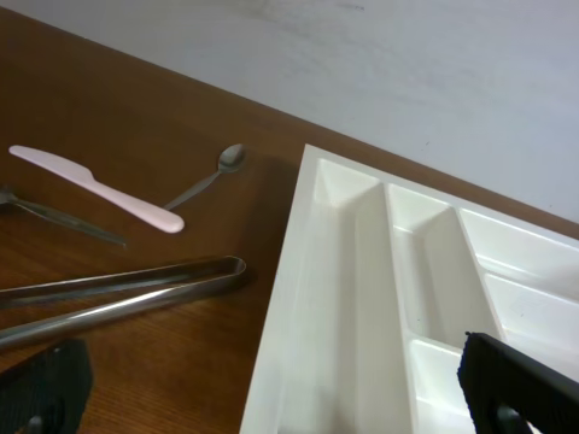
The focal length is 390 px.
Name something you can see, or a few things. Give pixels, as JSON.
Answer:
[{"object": "container", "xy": [308, 277]}]

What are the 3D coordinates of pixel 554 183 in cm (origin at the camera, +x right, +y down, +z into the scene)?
(39.6, -5.0, 59.3)

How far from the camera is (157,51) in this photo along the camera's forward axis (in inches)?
23.17

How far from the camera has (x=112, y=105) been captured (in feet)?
1.532

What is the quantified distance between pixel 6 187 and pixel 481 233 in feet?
1.500

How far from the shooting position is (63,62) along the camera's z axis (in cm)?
51.5

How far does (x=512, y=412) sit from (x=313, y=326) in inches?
8.90

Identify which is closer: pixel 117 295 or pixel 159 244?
pixel 117 295

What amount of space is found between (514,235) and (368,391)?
0.272 meters

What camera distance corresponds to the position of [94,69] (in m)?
0.528

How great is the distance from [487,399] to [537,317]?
339 mm

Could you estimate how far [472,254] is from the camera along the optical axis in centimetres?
36.4

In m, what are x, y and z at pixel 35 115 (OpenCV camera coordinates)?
(-0.270, -0.108, 0.406)

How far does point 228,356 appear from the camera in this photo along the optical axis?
26.1cm

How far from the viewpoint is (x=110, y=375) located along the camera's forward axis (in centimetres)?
22.8

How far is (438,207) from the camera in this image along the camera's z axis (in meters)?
0.426

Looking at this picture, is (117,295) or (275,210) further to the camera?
(275,210)
